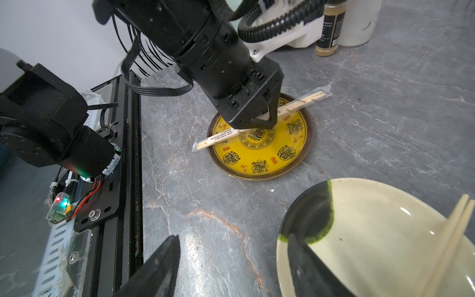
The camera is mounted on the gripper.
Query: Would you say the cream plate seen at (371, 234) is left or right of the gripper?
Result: right
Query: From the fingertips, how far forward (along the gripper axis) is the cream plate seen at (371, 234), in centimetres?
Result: around 4.3 cm
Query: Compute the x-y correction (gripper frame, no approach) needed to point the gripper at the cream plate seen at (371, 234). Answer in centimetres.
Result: right by 12.9 cm, down by 4.9 cm
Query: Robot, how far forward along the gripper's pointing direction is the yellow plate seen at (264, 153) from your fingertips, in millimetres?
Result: around 141 mm
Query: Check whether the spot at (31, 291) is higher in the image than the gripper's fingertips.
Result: no
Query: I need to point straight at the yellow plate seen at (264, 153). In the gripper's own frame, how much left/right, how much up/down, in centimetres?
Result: right by 4.3 cm, down by 2.1 cm
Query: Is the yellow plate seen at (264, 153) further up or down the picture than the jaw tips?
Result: up
